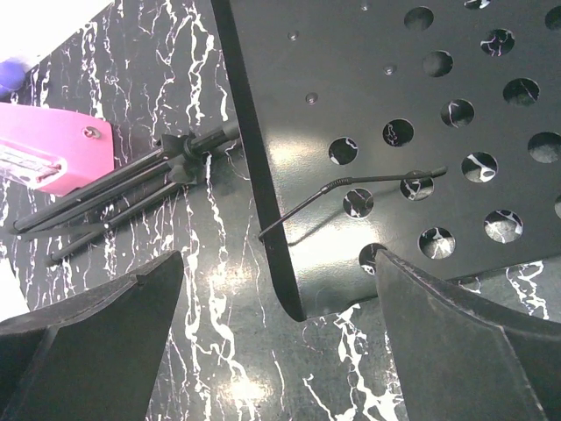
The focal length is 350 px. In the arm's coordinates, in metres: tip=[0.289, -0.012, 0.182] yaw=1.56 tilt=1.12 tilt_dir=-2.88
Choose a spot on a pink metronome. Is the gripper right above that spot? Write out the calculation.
Pink metronome: pixel (55, 151)
Spot straight below the gripper: (355, 267)
Error right in the picture ≈ -0.368 m
Error up in the picture ≈ 0.148 m
Picture right, in the arm's axes = (cos(yaw), sin(yaw)) = (cos(1.56), sin(1.56)) = (0.011, 1.000)
Picture up, in the arm's axes = (-sin(yaw), cos(yaw)) = (-1.000, 0.011)
Move = error right × picture right + error up × picture up = -0.368 × (0.011, 1.000) + 0.148 × (-1.000, 0.011) = (-0.152, -0.366) m
Target = tip + move = (0.289, -0.012) + (-0.152, -0.366) = (0.137, -0.378) m
Length of the move = √((-0.152)² + (-0.366)²) = 0.396 m
Lined up (within 0.02 m)? 0.396 ≥ 0.02, so no
